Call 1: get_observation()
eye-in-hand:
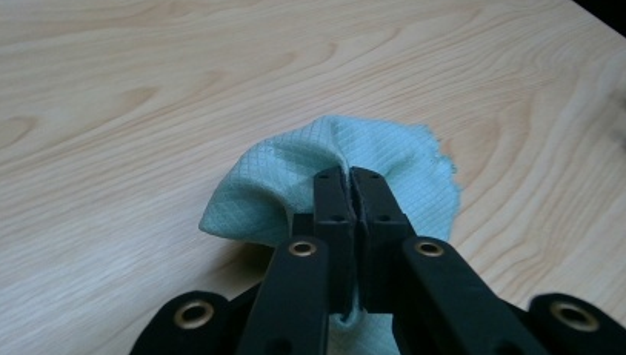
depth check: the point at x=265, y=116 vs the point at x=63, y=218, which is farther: point at x=265, y=116
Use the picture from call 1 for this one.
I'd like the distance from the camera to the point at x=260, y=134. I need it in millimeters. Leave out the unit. 166
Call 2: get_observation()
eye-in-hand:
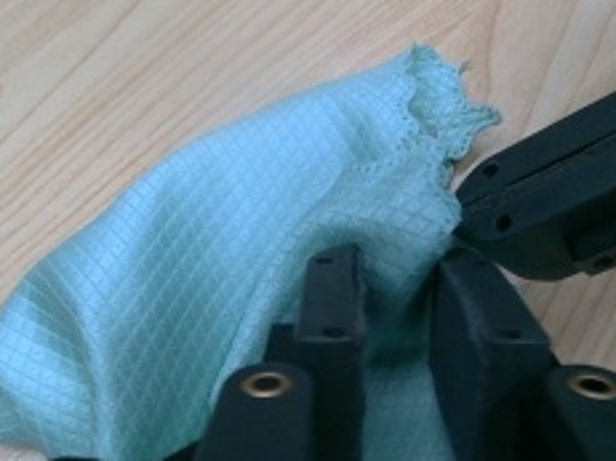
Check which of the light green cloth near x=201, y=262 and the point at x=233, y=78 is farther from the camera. point at x=233, y=78
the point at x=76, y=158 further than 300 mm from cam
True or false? False.
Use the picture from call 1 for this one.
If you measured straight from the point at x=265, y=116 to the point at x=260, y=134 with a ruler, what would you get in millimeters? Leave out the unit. 13
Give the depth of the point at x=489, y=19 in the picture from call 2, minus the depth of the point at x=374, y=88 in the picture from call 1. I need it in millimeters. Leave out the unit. -36
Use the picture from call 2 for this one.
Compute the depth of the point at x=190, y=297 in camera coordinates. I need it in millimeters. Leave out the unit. 101
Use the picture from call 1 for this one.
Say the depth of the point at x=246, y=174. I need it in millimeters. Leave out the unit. 99
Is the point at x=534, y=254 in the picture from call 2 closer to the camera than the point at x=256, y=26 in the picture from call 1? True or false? True.
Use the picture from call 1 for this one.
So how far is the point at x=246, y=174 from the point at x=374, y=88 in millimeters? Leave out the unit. 133
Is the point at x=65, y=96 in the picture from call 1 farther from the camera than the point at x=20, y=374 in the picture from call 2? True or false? True.
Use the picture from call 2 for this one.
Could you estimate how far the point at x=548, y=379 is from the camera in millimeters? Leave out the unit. 66
